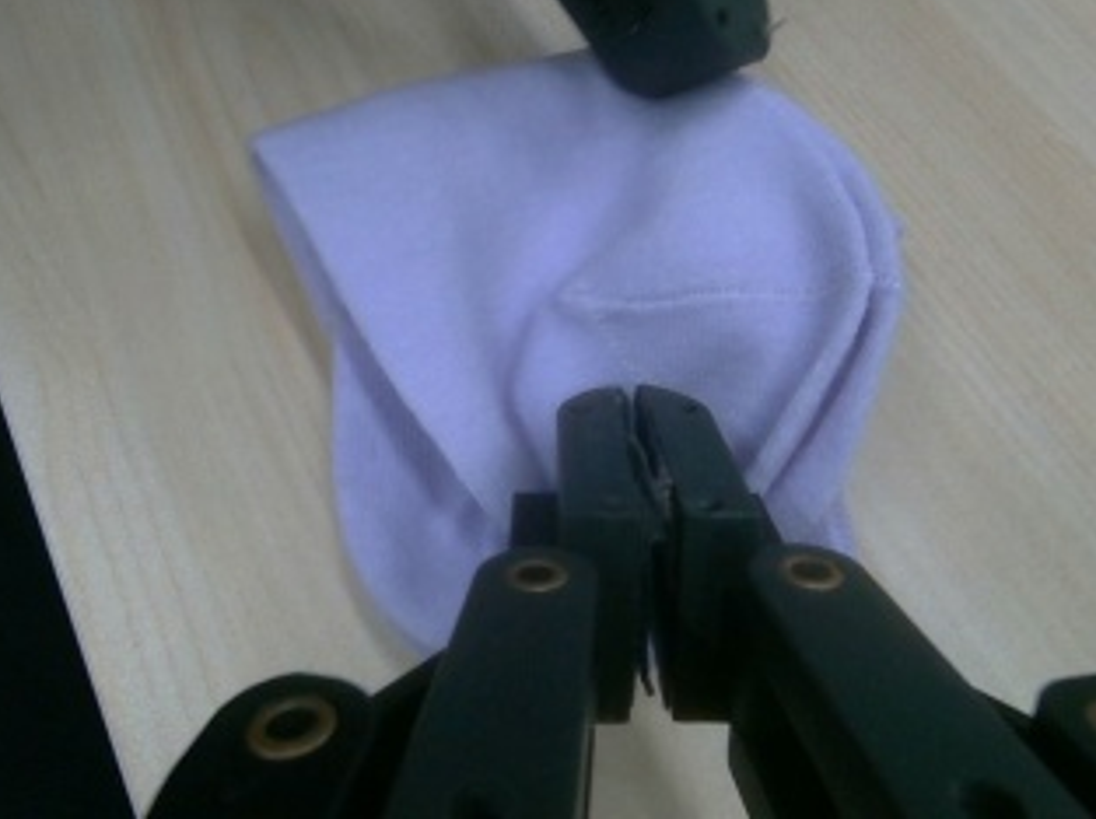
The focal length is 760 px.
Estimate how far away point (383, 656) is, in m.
0.105
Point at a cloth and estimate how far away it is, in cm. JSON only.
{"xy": [558, 236], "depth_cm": 10.4}
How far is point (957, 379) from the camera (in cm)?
12.7
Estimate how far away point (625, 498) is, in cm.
7.3
